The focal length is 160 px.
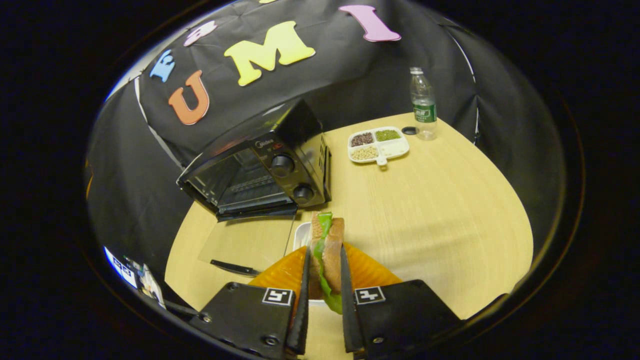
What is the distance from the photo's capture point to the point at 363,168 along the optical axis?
1.202 feet

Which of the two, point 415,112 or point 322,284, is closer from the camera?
point 322,284

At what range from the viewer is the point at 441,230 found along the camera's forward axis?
0.19 m

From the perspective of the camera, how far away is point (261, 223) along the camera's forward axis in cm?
37.8

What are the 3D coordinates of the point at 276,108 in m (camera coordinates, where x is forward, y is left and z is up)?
(0.362, 0.116, 0.222)

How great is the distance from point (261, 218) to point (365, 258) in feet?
1.11

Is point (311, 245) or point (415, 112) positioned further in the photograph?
point (415, 112)

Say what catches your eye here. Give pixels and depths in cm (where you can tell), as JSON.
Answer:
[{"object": "open oven", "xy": [260, 165]}, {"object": "sandwich", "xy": [327, 250], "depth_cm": 12.9}]

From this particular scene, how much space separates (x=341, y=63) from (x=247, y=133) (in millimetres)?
477

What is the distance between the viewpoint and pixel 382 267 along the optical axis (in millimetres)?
93

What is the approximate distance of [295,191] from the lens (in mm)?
297

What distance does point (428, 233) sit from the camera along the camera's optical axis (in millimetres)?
200

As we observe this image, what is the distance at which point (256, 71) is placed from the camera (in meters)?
0.45

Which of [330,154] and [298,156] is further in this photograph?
[330,154]

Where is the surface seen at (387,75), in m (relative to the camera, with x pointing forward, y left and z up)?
(0.429, -0.252, 0.465)

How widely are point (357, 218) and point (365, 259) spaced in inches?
6.93

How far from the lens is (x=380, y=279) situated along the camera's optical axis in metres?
0.08

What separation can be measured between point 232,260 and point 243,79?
73.8 centimetres
